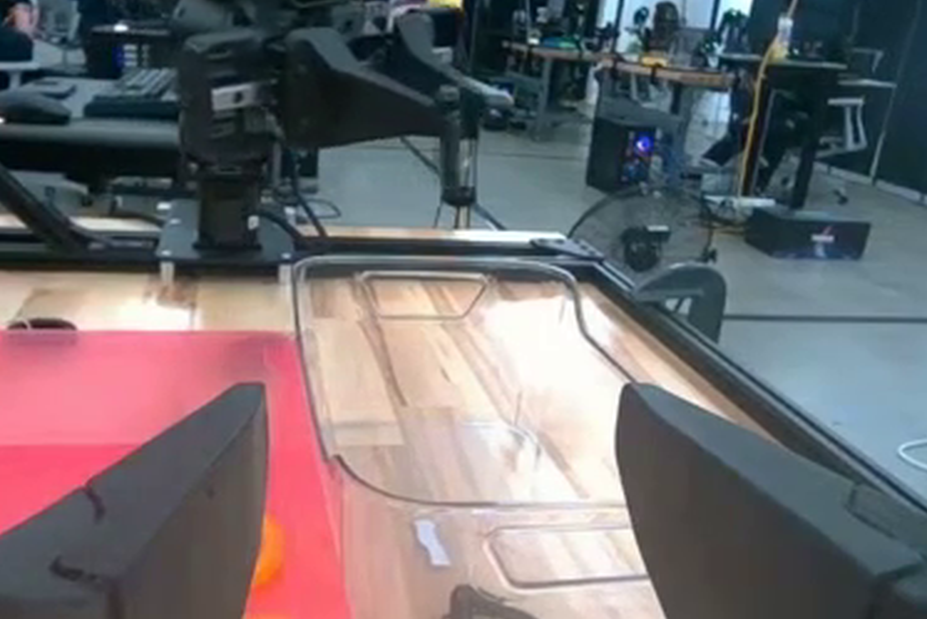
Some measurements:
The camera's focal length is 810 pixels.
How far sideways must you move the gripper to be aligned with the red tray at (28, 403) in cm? Left: 20.1 cm.
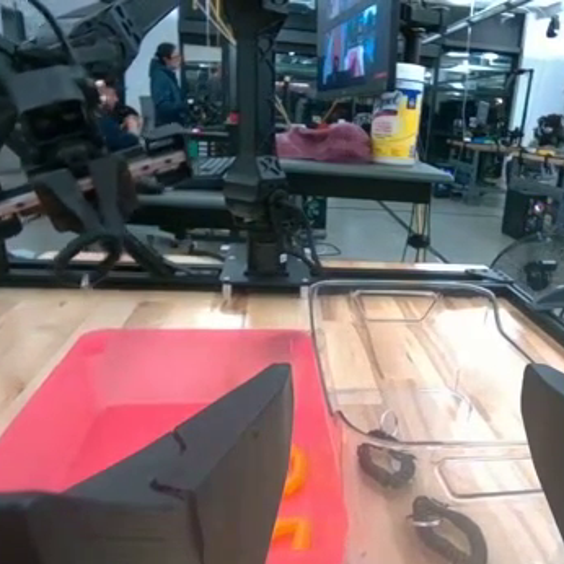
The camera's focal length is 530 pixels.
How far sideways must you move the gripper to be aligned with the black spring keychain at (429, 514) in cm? Right: 3.6 cm.
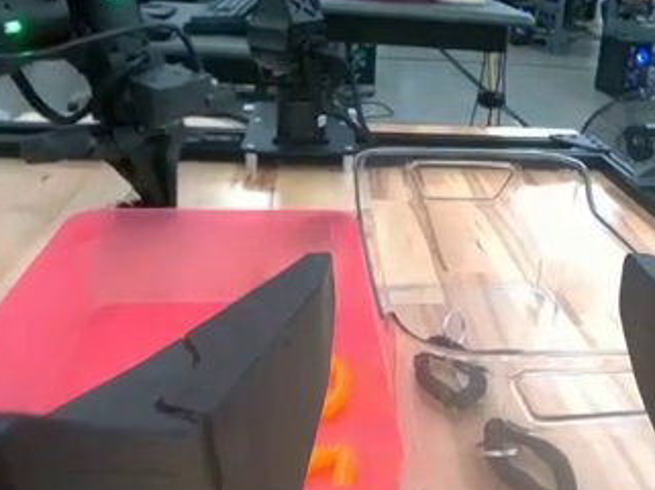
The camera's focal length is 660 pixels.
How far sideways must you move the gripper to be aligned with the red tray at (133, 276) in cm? Left: 20.4 cm.
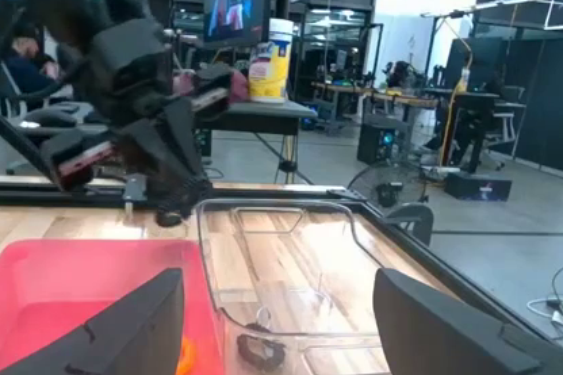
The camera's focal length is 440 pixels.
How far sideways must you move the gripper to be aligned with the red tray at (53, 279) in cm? Left: 20.1 cm.
